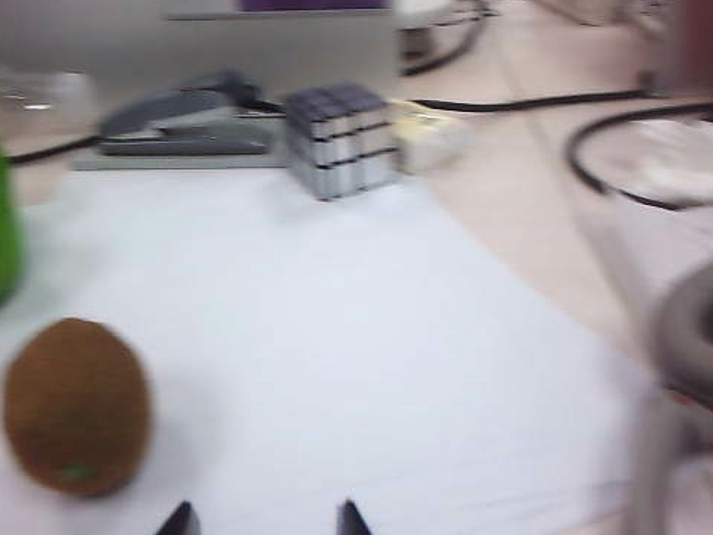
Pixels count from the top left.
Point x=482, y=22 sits seventy-four centimetres from the camera.
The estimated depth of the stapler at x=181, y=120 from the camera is fifty-one centimetres.
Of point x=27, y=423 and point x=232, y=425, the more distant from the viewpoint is point x=232, y=425.
